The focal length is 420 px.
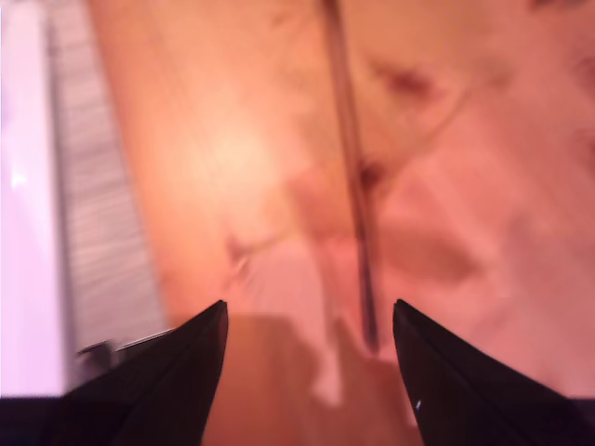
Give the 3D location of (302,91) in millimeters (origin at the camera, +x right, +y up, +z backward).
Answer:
(-1, 98, -310)

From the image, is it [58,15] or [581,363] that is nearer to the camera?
[581,363]

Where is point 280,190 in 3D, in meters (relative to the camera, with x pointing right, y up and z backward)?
(-0.015, 0.022, -0.269)

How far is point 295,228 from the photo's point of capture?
25.7 cm

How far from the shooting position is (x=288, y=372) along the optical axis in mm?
218

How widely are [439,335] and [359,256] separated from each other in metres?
0.143

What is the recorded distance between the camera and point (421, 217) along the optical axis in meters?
0.258

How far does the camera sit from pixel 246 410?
209mm

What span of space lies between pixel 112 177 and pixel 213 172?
6.7 cm

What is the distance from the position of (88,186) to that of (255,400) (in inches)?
6.93

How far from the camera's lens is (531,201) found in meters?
0.262

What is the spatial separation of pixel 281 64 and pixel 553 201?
212 mm

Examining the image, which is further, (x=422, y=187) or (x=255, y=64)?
(x=255, y=64)

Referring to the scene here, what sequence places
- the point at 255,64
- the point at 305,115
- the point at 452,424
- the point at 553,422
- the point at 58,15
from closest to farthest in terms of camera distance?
the point at 553,422, the point at 452,424, the point at 305,115, the point at 255,64, the point at 58,15

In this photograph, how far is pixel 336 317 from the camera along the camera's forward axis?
231 mm

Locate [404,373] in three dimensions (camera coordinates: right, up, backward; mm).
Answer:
(29, -42, -119)

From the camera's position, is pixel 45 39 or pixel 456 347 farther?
pixel 45 39

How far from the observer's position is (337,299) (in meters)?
0.235

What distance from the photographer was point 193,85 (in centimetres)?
31.5

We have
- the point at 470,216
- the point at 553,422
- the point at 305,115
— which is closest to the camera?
the point at 553,422

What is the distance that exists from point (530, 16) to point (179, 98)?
286 mm

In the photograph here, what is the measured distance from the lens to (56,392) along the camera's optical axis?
0.213 m

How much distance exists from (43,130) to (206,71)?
122 mm
